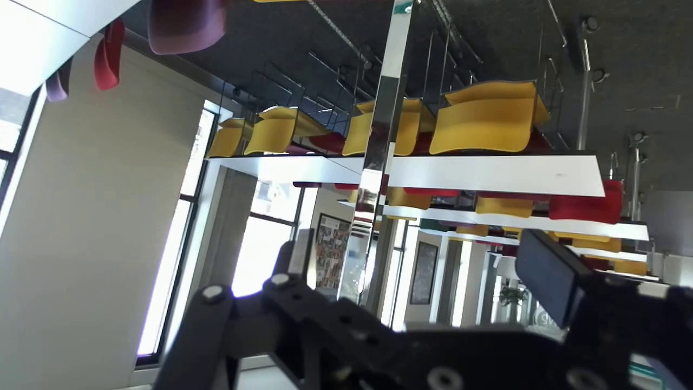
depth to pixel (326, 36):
2.42 m
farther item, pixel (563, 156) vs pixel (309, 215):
Pixel (309, 215)
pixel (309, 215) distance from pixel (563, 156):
3.65 m
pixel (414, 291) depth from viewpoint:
7.01 m
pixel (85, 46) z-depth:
2.93 m
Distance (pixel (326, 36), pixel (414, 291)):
5.62 m
